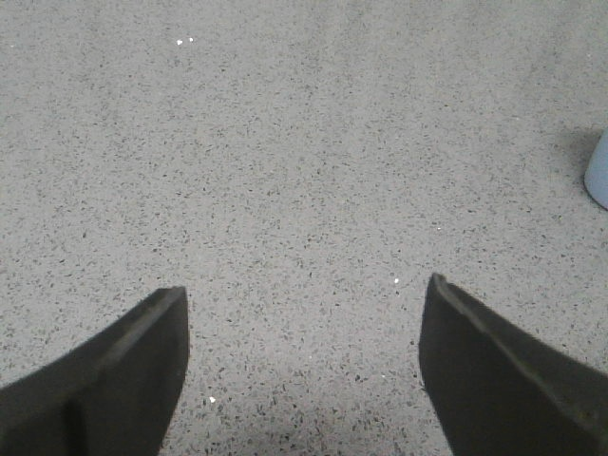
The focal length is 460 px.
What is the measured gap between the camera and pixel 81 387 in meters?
0.070

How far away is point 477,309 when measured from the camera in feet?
0.315

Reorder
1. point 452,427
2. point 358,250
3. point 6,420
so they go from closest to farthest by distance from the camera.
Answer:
point 6,420, point 452,427, point 358,250

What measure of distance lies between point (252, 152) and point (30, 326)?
189 millimetres

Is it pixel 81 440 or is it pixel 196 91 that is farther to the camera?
pixel 196 91

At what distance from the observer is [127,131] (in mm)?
373

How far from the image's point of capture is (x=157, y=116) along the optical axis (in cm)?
38.6

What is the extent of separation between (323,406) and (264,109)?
9.62 inches

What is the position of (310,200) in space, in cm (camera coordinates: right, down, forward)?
(0.4, -0.4, 34.4)

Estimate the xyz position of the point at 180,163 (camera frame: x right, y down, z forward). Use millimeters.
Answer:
(-95, -33, 356)

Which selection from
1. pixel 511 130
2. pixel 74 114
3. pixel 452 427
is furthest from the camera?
pixel 511 130

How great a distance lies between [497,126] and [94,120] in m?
0.338

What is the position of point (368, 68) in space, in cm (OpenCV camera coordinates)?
(6.0, -13.2, 44.5)

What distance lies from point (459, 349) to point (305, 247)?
0.225 metres

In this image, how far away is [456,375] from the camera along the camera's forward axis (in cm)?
9.7

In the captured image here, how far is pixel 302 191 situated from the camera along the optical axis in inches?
13.73

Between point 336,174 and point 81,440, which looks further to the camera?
point 336,174

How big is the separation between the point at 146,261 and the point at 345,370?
14.3cm

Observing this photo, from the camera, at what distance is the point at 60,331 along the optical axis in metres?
0.273

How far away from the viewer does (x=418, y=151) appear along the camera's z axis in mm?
383

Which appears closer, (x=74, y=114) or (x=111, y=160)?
(x=111, y=160)

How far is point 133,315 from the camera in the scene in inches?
3.76

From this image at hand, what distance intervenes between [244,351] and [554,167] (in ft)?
0.943
